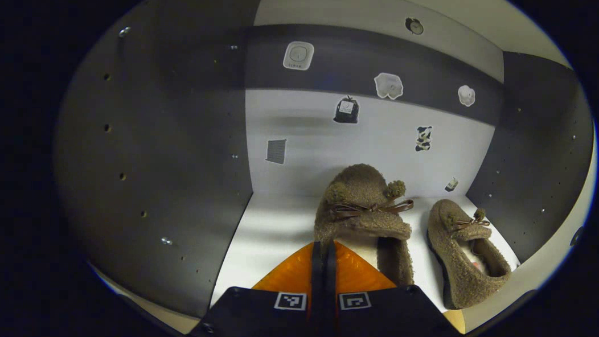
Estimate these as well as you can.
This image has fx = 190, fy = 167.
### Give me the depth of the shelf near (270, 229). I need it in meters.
0.274 m

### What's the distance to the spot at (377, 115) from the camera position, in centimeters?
25.1 cm

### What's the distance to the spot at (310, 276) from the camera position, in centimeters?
8.9 cm

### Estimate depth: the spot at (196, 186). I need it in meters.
0.159 m

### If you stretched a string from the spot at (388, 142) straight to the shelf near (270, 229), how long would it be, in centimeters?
25.2 cm

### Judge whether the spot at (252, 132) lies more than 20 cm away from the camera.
Yep

